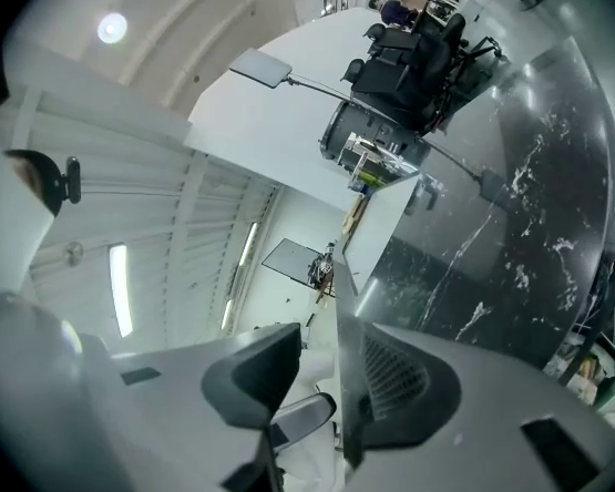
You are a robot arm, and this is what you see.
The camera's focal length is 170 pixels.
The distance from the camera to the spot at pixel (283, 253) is 3.479 m.
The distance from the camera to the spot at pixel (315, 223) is 4.713 m.
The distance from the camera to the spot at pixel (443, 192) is 0.178 m.
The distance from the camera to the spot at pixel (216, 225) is 3.338 m.
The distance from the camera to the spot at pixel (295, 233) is 4.795 m.
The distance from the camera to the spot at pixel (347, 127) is 1.288 m.
